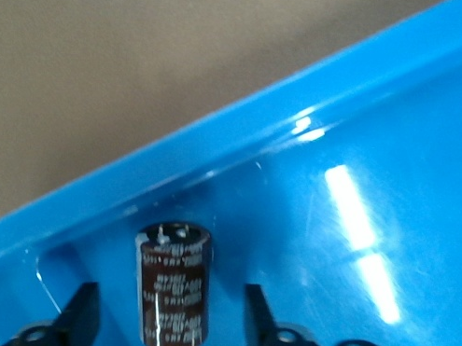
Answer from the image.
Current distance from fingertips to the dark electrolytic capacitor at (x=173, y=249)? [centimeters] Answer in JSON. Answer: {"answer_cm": 5.3}
